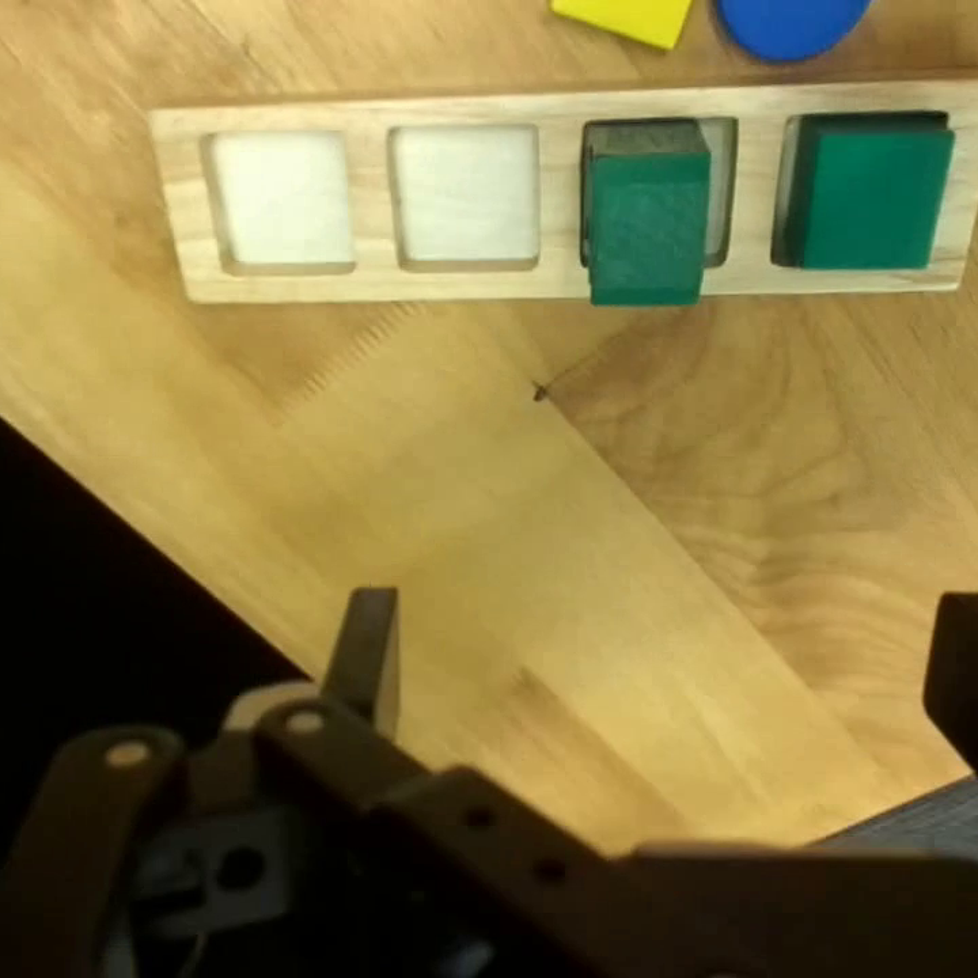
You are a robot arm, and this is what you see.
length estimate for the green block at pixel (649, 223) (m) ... 0.04
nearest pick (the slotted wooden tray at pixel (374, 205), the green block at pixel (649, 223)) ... green block
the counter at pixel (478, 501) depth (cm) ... 33
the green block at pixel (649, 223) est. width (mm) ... 28
